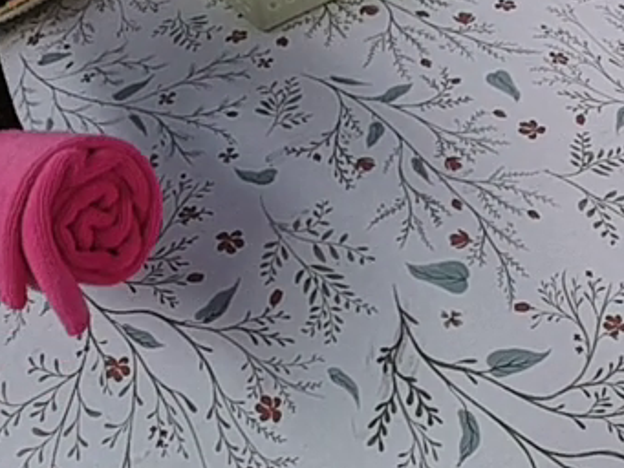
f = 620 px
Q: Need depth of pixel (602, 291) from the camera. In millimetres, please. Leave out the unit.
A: 306
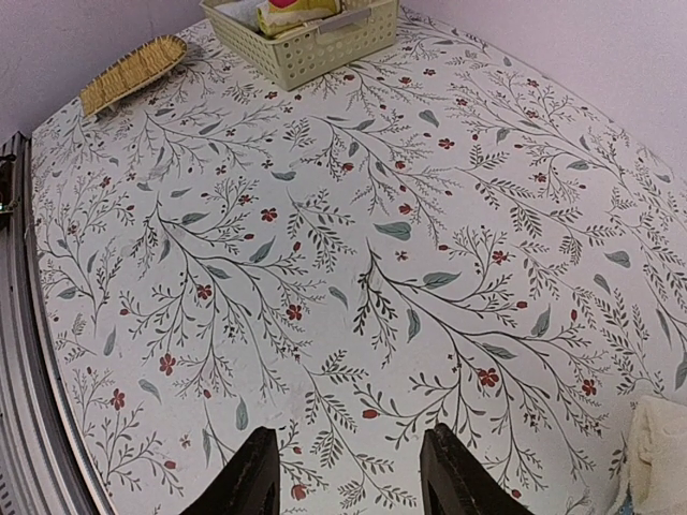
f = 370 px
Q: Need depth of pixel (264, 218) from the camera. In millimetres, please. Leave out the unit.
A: 344
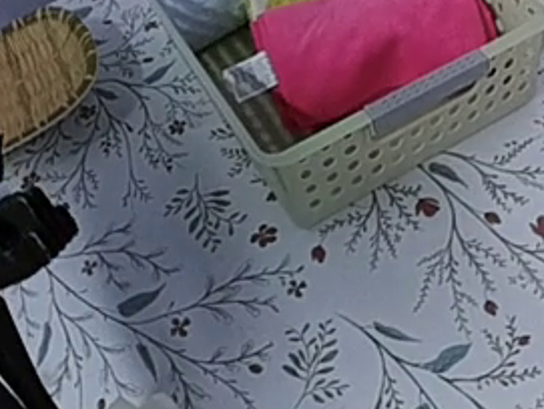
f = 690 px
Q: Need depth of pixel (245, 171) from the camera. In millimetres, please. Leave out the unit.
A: 474
